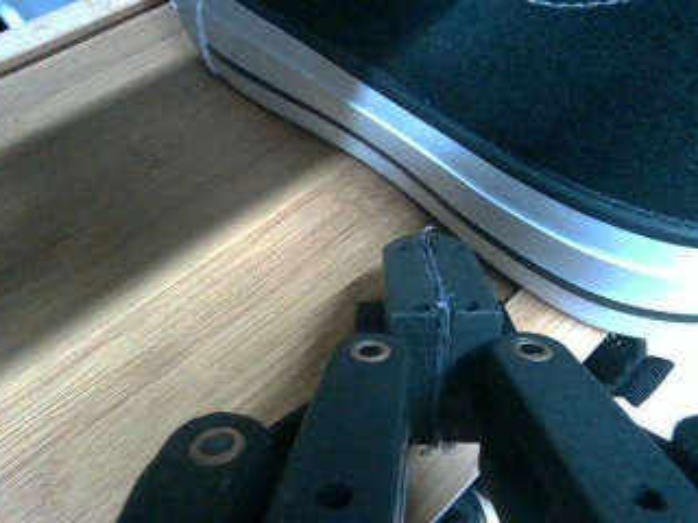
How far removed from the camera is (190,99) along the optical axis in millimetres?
167

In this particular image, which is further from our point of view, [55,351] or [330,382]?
[55,351]

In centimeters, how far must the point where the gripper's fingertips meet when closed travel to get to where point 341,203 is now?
3.7

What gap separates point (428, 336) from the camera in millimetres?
77

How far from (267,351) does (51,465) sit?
49 mm

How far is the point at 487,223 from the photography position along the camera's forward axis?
0.110m

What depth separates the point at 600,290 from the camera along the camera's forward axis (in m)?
0.091

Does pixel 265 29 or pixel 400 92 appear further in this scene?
pixel 265 29

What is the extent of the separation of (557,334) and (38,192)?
0.154 metres

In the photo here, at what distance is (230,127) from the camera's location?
157mm

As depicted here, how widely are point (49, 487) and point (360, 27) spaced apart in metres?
0.126

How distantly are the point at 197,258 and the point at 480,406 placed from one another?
8.5 centimetres

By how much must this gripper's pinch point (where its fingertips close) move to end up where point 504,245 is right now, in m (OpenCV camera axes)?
(0.021, -0.012, 0.000)

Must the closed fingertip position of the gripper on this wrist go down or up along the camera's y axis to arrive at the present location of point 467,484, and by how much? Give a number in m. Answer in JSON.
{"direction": "down", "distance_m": 0.031}

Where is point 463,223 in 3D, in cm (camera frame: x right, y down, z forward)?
(3.0, -1.0, 12.0)

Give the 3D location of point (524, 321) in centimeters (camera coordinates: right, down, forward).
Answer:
(4.3, 1.5, 11.3)

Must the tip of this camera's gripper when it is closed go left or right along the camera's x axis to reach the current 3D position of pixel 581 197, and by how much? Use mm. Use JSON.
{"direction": "right", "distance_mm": 31}

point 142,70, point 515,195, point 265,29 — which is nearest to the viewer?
point 515,195

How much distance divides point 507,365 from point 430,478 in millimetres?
29

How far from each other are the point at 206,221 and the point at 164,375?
0.148 feet

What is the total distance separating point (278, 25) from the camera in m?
0.133

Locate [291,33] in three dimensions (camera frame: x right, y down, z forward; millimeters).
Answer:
(-16, -62, 130)

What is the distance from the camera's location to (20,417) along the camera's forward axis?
0.360 feet

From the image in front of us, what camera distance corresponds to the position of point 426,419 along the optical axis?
0.264 feet

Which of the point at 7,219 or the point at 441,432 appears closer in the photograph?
the point at 441,432

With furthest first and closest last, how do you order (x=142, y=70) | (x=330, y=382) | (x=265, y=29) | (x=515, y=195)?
1. (x=142, y=70)
2. (x=265, y=29)
3. (x=515, y=195)
4. (x=330, y=382)

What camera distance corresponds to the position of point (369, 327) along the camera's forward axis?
0.086 metres
